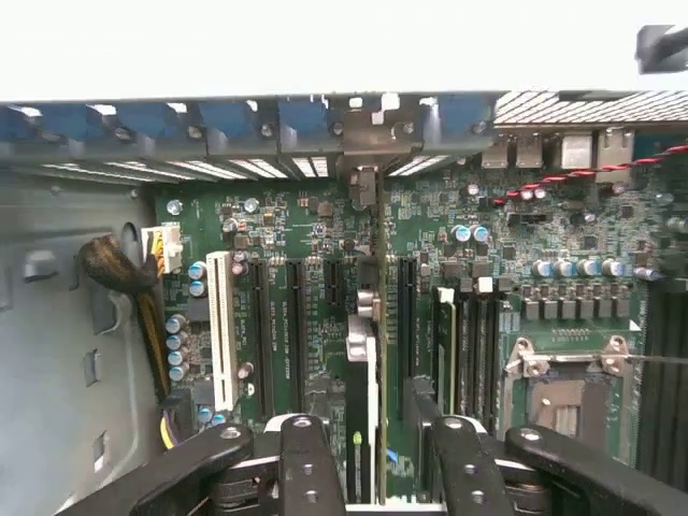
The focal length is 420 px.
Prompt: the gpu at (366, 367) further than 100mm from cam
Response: yes

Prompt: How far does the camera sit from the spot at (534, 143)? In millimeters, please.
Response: 217mm

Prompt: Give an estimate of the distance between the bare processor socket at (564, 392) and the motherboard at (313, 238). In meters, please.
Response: 0.174m

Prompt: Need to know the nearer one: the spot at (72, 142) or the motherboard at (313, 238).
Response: the spot at (72, 142)

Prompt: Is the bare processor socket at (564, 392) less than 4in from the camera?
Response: no

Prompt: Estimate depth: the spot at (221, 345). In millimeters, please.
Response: 232mm

